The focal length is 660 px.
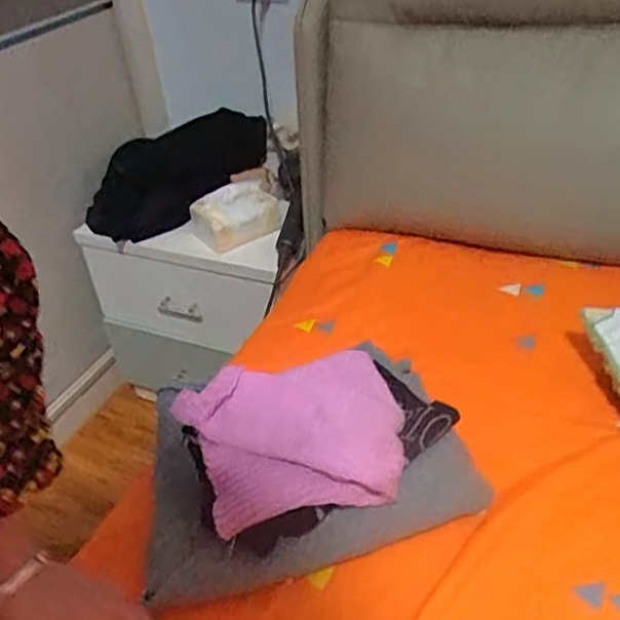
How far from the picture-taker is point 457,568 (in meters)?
0.58

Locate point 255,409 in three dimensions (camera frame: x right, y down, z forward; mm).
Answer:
(-49, 88, 584)

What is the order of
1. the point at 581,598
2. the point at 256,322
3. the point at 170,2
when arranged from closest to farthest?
the point at 581,598 < the point at 256,322 < the point at 170,2

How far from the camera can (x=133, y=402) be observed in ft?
4.65

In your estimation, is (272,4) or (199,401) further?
(272,4)

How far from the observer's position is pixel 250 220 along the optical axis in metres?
1.11

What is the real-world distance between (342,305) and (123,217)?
1.502 ft

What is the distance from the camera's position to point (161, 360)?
1316mm

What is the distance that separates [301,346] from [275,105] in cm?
46.5

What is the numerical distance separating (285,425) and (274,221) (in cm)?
60.3

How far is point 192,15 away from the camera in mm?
1239

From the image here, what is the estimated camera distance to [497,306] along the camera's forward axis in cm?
87.9

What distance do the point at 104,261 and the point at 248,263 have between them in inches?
12.58

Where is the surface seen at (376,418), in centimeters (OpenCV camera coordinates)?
(6.1, 9.9, 60.3)

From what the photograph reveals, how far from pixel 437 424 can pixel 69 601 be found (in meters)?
0.34

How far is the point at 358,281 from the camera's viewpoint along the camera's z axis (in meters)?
0.98

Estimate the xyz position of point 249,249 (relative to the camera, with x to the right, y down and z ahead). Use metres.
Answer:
(-0.099, -0.099, 1.083)

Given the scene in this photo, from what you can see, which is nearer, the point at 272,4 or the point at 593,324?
the point at 593,324

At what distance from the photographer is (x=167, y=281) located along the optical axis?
1167mm

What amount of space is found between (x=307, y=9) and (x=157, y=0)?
0.51 m

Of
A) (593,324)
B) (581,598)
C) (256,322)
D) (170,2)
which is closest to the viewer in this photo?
(581,598)

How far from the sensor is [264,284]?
1.08 m

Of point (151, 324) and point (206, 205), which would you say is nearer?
point (206, 205)
